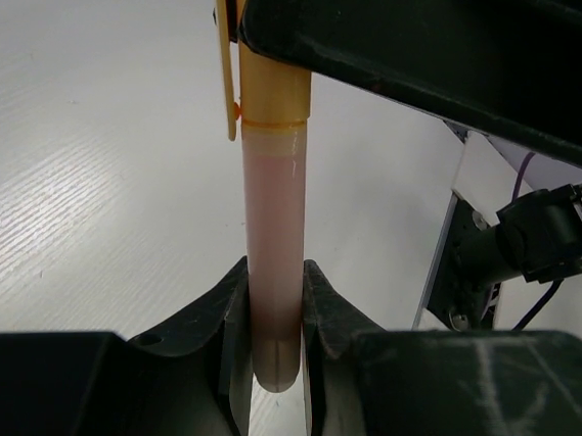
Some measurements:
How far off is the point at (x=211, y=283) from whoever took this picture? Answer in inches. 11.6 inches
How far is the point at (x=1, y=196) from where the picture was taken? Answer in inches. 9.5 inches
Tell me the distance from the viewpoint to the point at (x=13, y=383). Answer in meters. 0.033 meters
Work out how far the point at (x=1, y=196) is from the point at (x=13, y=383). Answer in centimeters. 26.0 centimeters
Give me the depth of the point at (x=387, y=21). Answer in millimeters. 70 millimeters
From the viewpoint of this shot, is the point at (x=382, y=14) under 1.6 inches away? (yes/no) No
